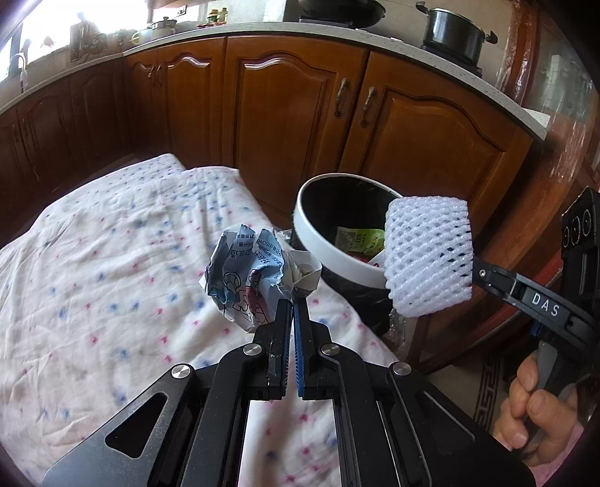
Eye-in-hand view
[INFO] further back: the bin at x=319, y=239 or the crumpled printed paper wrapper at x=249, y=273: The bin
[INFO] the surface at x=241, y=301 camera depth: 11.4 cm
[INFO] closer to viewer the surface at x=238, y=109 vs the surface at x=229, y=195: The surface at x=229, y=195
